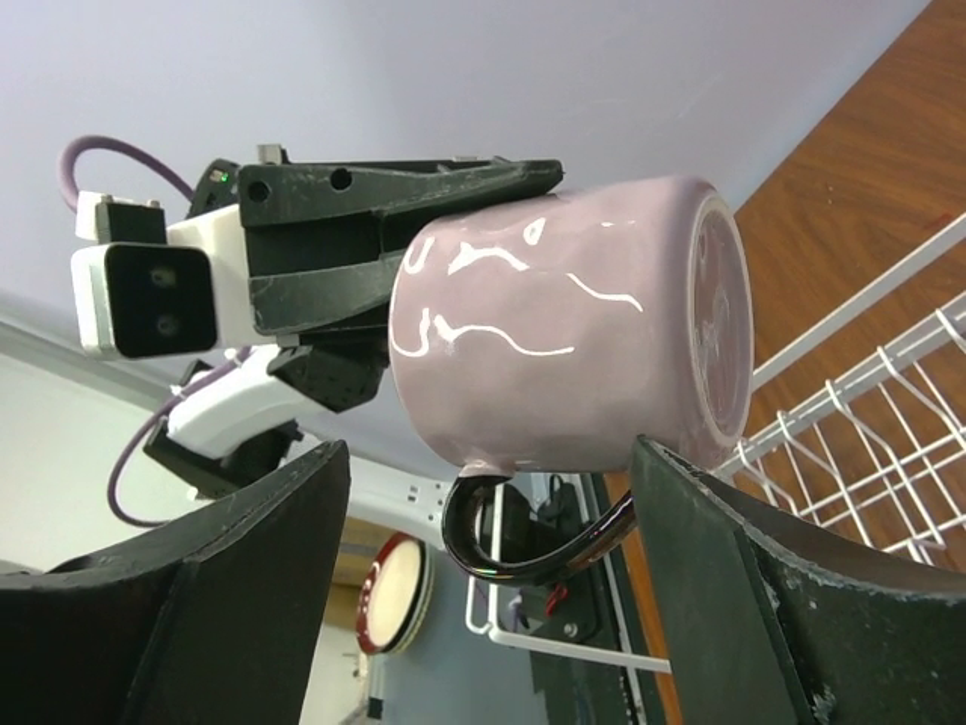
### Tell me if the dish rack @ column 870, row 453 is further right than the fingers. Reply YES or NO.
YES

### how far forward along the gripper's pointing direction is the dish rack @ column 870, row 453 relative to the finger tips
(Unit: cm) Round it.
About 15 centimetres, forward only.

